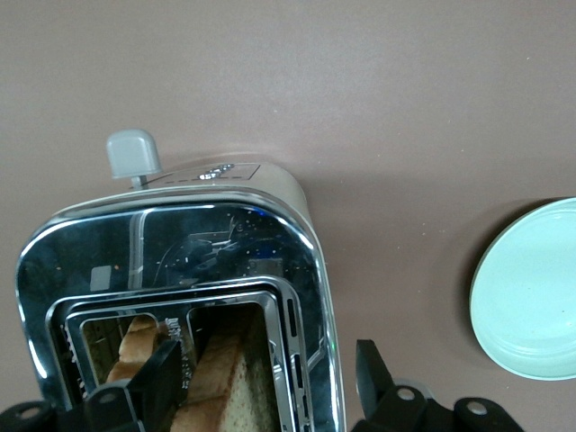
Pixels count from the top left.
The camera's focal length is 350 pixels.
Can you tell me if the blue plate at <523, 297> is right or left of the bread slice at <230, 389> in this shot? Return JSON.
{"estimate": "right"}
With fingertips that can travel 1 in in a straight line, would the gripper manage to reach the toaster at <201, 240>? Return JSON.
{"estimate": false}
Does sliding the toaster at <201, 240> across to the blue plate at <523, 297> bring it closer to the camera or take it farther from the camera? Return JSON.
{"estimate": "farther"}
